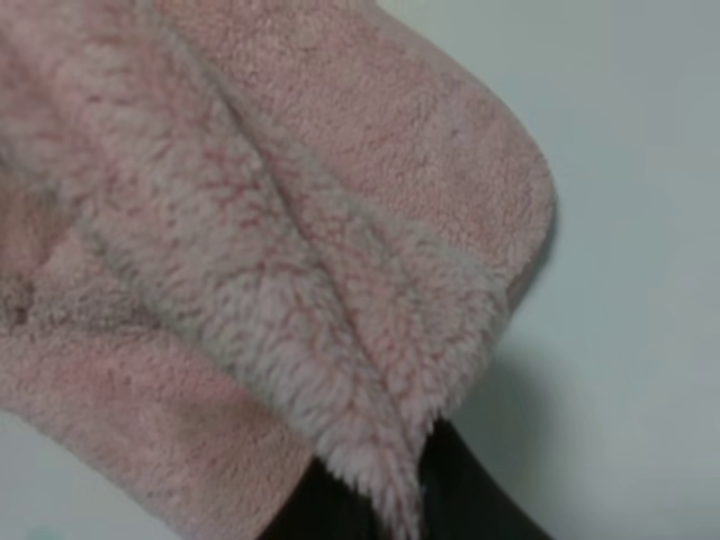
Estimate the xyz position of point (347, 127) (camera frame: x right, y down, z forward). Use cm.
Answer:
(-0.4, -4.0, 18.7)

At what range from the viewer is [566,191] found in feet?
0.663

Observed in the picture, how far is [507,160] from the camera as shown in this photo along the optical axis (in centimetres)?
18.8

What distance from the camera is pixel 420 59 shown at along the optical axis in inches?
7.58

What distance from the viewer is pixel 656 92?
203 mm

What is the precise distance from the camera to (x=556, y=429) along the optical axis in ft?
0.667

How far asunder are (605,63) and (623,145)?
0.024m

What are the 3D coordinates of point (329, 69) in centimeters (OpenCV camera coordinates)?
(-0.9, -5.6, 19.1)

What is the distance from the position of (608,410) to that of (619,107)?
0.089 m

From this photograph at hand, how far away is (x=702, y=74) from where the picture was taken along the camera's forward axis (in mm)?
204

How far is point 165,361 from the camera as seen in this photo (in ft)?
0.572

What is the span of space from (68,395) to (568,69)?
0.164 m

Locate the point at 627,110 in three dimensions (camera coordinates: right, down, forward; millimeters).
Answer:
(77, -47, 202)

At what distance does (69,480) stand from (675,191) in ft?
0.626

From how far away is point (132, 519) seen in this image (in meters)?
0.190

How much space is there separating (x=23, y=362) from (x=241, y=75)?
0.094m

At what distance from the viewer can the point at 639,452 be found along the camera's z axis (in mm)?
205

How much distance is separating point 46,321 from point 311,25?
106 mm
